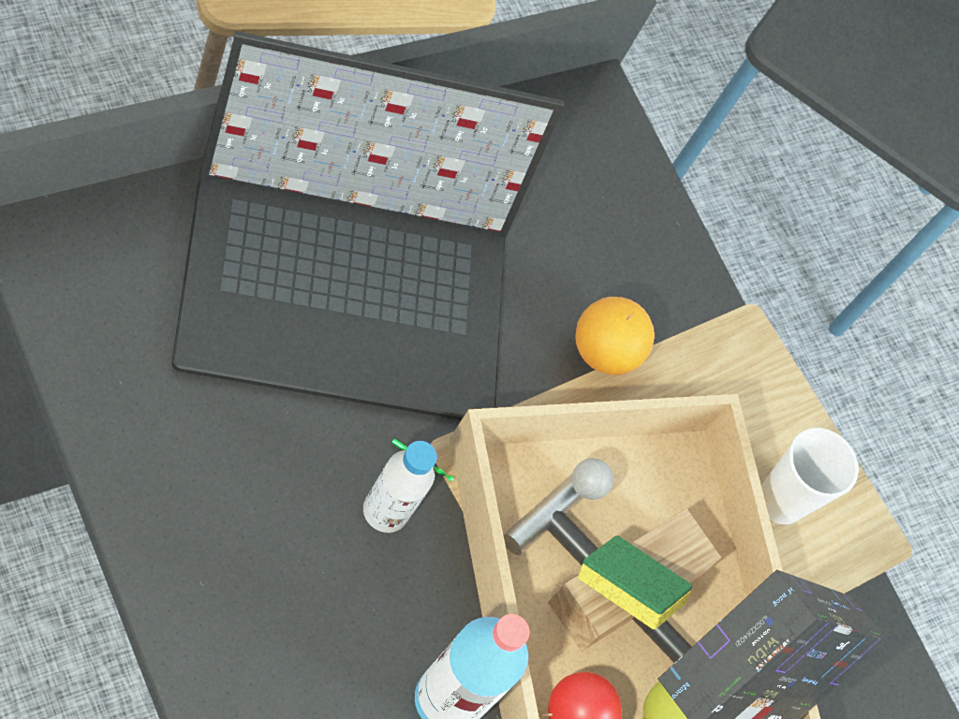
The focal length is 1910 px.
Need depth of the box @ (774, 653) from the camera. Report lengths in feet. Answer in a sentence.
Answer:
In this image, the depth of the box @ (774, 653) is roughly 5.5 feet.
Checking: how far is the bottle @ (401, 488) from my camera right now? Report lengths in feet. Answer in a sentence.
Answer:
The bottle @ (401, 488) is at a depth of 6.0 feet.
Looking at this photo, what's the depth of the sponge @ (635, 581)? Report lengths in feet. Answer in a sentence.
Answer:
The sponge @ (635, 581) has a depth from the camera of 6.1 feet.
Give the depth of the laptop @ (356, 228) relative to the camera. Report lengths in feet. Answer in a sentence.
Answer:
Relative to the camera, the laptop @ (356, 228) sits at a depth of 6.7 feet.
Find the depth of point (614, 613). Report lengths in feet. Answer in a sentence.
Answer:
Point (614, 613) sits 6.2 feet from the camera.
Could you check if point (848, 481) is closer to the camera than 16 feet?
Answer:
yes
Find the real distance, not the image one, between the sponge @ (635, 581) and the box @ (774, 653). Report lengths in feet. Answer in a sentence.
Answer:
A straight line from the sponge @ (635, 581) to the box @ (774, 653) would be 0.7 feet long.
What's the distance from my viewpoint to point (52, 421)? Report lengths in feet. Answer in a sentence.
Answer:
The image puts point (52, 421) at a depth of 6.2 feet.
